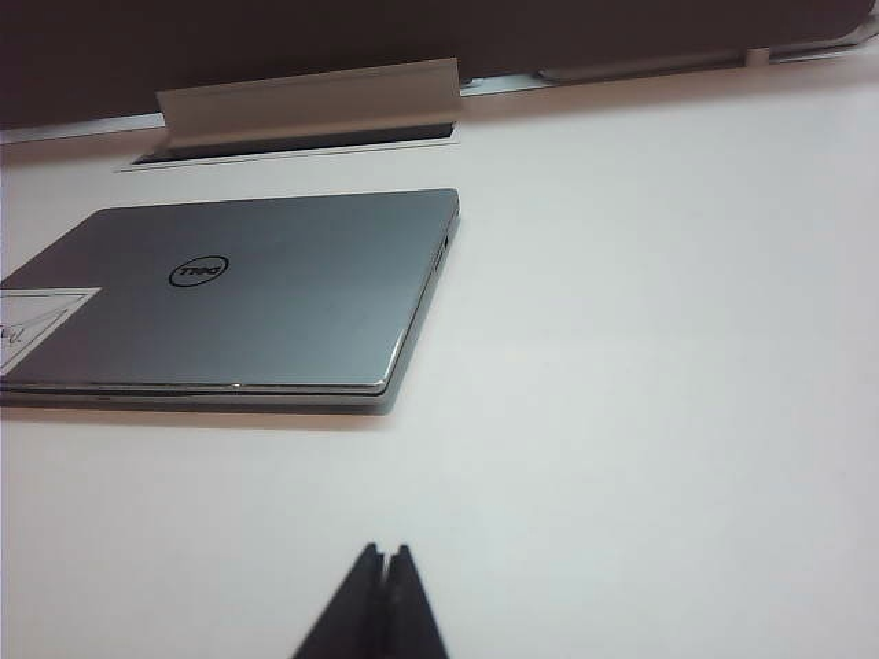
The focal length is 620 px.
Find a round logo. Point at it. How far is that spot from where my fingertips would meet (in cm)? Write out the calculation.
Where the fingertips would meet: pixel (389, 570), depth ≈ 9.6 cm
Round logo: pixel (202, 268), depth ≈ 42.9 cm
Ahead = object depth − fingertip depth = 42.9 − 9.6 = 33.3 cm
Right of the fingertips ≈ -15.8 cm
Down from the fingertips ≈ -7.8 cm
Distance = √(ahead² + right² + down²) = √(33.3² + (-15.8)² + (-7.8)²) = 37.7 cm
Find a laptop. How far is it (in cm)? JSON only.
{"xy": [257, 302], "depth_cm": 38.0}
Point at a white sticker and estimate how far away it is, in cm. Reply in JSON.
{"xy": [32, 315], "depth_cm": 40.8}
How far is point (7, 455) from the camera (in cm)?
32.9
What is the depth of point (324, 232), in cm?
44.6
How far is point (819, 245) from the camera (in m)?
0.378
